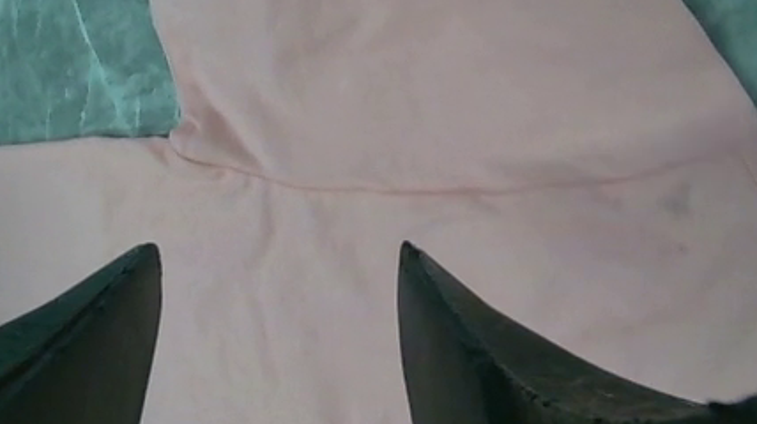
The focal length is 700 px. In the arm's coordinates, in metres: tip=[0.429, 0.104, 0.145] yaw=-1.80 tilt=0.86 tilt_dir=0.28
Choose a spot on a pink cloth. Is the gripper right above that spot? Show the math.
Pink cloth: at (453, 60)
Where the gripper would land: (460, 180)
Offset right in the picture ≈ -0.004 m
Offset up in the picture ≈ 0.043 m
Picture right, in the arm's axes = (cos(yaw), sin(yaw)) = (cos(-1.80), sin(-1.80)) = (-0.227, -0.974)
Picture up, in the arm's axes = (-sin(yaw), cos(yaw)) = (0.974, -0.227)
Move = offset right × picture right + offset up × picture up = -0.004 × (-0.227, -0.974) + 0.043 × (0.974, -0.227) = (0.043, -0.006) m
Goal = tip + move = (0.429, 0.104) + (0.043, -0.006) = (0.472, 0.098) m
Distance to move = √(0.043² + (-0.006)²) = 0.043 m
Lined up (within 0.02 m)? 0.043 ≥ 0.02, so no
